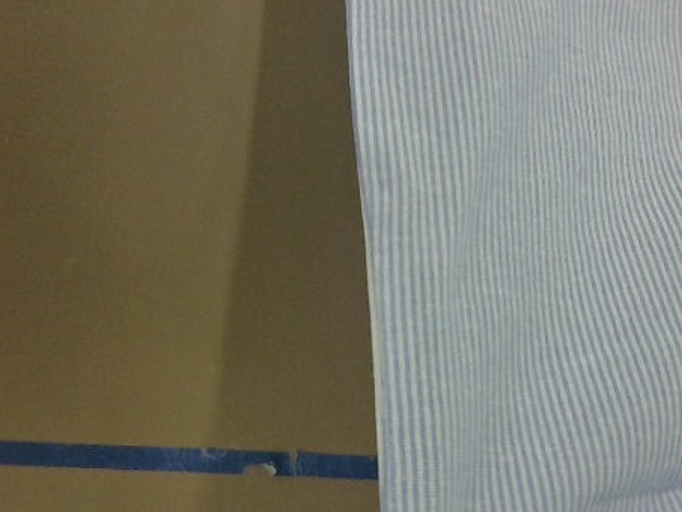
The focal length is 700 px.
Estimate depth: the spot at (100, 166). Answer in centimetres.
27.5cm
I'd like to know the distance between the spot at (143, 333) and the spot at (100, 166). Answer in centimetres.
6.6cm
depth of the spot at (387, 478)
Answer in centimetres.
17.0cm
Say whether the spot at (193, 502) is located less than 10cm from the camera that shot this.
No
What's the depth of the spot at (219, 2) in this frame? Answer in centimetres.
27.4cm
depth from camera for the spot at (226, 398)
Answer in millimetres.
278mm
